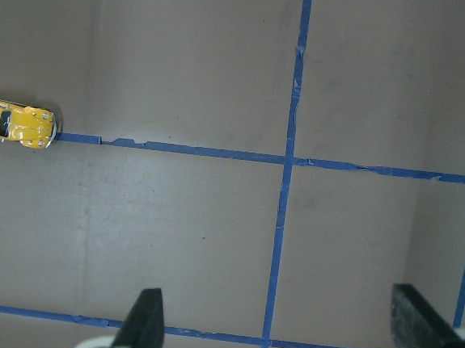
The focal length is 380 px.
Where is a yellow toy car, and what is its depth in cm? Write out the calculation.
Position in the image: (28, 125)
Endpoints: (15, 140), (23, 105)
Apparent size = √((23 - 15)² + (140 - 105)²) = 36 px
True size ≈ 4.2 cm
Depth = focal length × true size / apparent size = 380 × 4.2 / 36 = 44.3 cm
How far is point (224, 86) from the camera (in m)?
0.45
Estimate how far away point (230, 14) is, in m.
0.44
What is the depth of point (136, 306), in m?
0.13
